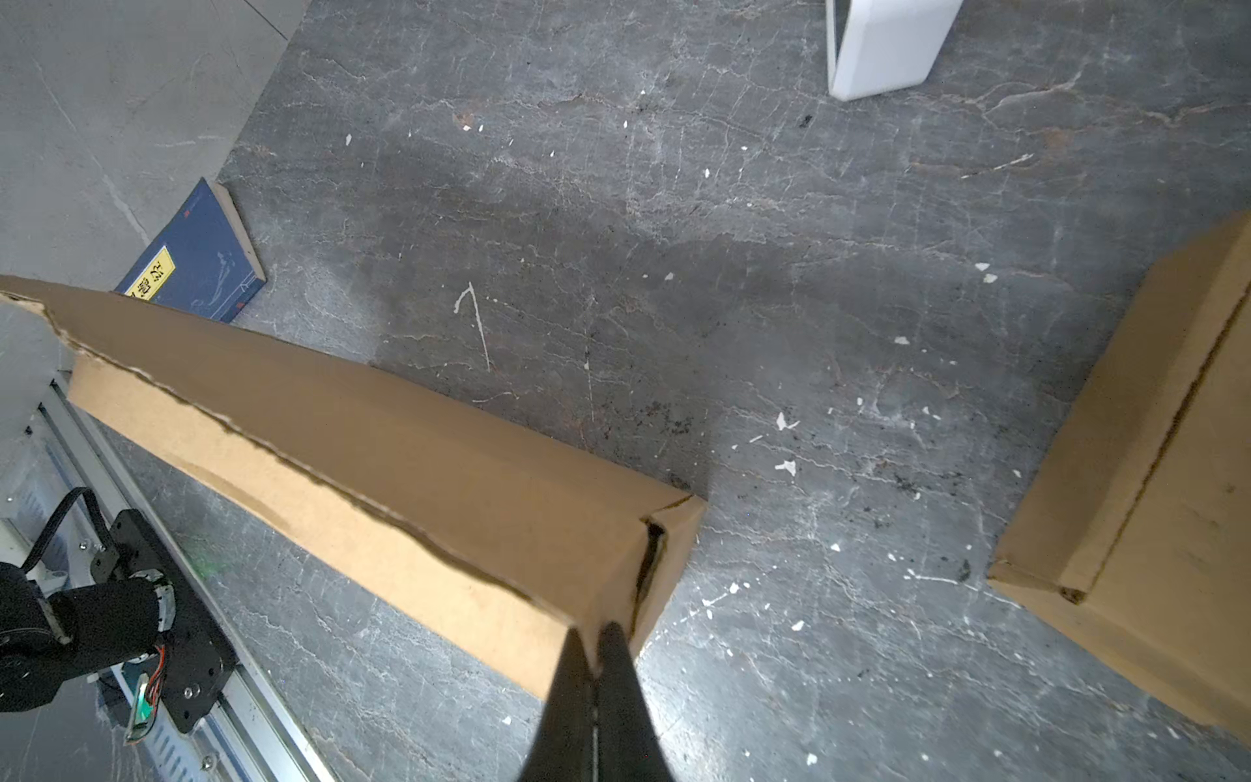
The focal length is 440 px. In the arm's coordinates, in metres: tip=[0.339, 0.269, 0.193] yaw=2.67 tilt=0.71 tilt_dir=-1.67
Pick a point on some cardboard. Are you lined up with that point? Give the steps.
Cardboard: at (1105, 544)
Going straight down, the gripper lands at: (683, 535)
Offset right in the image ≈ 0.165 m
Offset up in the image ≈ 0.008 m (as if seen from straight overhead; perspective puts the point's pixel below the landing spot)
Image right, in the arm's axes = (cos(yaw), sin(yaw)) = (cos(2.67), sin(2.67)) = (-0.891, 0.454)
Image up, in the arm's axes = (-sin(yaw), cos(yaw)) = (-0.454, -0.891)
Move = offset right × image right + offset up × image up = 0.165 × (-0.891, 0.454) + 0.008 × (-0.454, -0.891) = (-0.151, 0.068) m
Target = tip + move = (0.339, 0.269) + (-0.151, 0.068) = (0.188, 0.337) m
Distance to move = √((-0.151)² + 0.068²) = 0.166 m
Lined up (within 0.02 m)? 0.166 ≥ 0.02, so no
